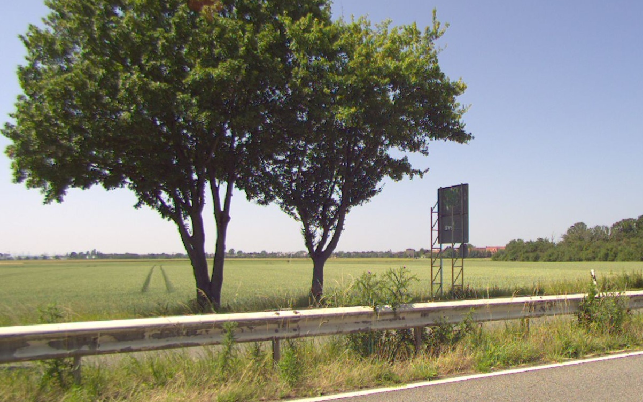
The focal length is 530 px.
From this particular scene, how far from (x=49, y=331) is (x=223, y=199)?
15.9m

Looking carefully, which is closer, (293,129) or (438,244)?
(293,129)

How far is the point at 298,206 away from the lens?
20.2 metres

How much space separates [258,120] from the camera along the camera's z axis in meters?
17.4

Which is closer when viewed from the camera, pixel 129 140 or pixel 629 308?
pixel 629 308

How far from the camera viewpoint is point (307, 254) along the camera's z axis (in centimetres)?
2045

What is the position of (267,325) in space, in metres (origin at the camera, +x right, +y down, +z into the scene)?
(-0.60, 1.36, 5.98)

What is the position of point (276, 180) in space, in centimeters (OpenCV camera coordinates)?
(-186, -82, 2292)

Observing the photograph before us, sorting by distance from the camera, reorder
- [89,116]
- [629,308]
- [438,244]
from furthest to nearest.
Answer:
[438,244], [89,116], [629,308]

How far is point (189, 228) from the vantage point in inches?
810

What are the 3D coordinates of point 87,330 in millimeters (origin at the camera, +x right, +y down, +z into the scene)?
(-2222, 1200, 5236)

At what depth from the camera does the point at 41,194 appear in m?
19.8

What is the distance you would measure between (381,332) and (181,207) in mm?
14177

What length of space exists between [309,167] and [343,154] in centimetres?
165

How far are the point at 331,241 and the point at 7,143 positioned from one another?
1074 centimetres

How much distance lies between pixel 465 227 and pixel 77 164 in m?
14.1

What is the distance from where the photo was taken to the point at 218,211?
821 inches

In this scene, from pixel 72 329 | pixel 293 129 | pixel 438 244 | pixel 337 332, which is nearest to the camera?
pixel 72 329

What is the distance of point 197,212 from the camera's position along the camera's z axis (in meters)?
21.2

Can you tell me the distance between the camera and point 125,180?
67.8 ft

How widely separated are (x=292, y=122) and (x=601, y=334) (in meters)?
11.8

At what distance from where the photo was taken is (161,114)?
60.7ft

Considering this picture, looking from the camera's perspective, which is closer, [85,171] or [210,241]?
[85,171]
